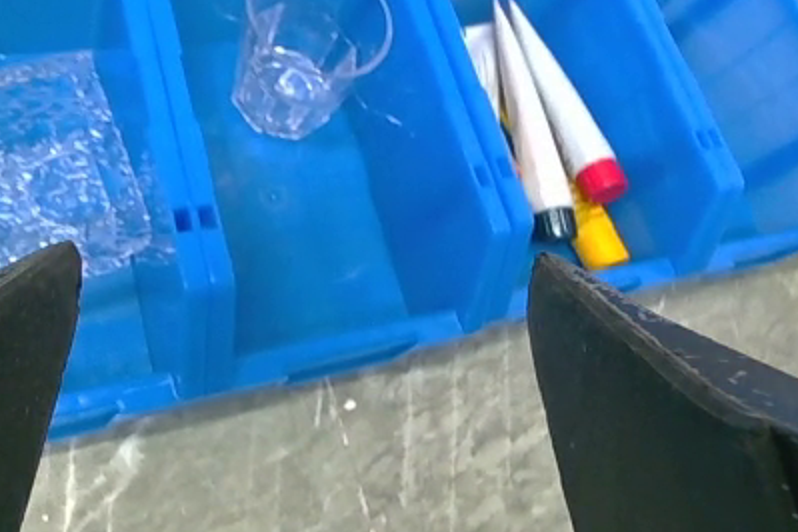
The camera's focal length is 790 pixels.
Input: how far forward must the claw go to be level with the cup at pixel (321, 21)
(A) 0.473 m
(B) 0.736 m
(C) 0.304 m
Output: (C)
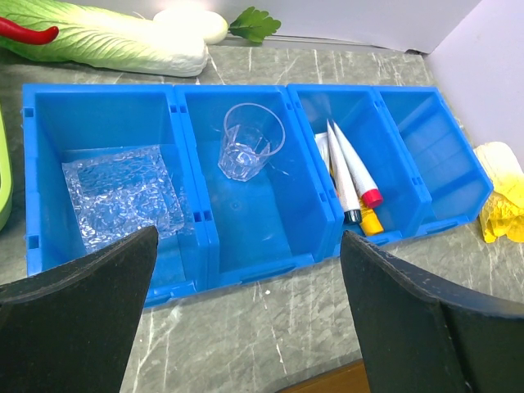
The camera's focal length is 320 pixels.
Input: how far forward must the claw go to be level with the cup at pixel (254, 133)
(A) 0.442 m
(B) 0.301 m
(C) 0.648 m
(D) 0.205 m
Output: (B)
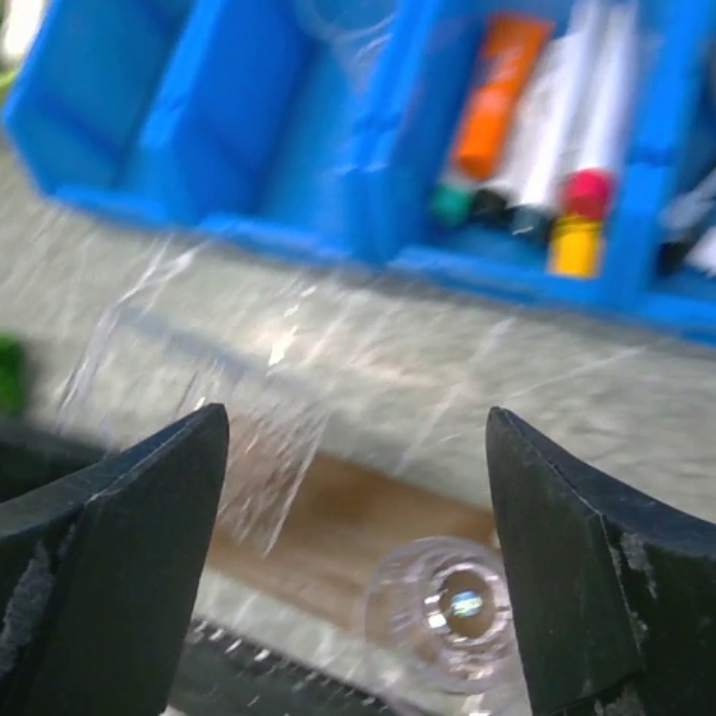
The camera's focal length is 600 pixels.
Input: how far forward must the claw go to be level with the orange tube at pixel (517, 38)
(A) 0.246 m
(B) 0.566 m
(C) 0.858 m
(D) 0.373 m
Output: (D)
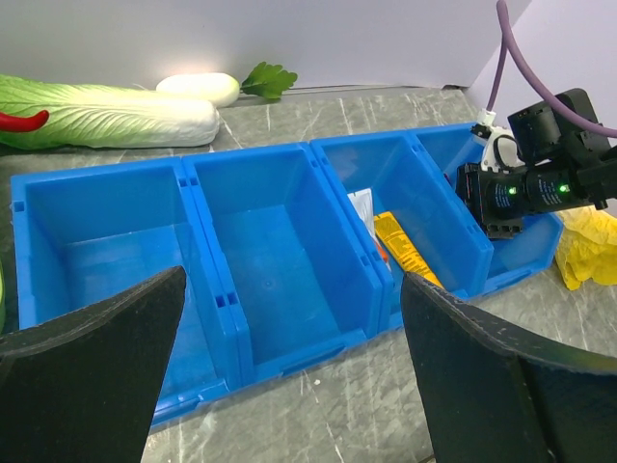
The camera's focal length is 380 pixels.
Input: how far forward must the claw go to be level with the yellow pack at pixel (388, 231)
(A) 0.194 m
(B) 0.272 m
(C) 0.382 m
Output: (B)
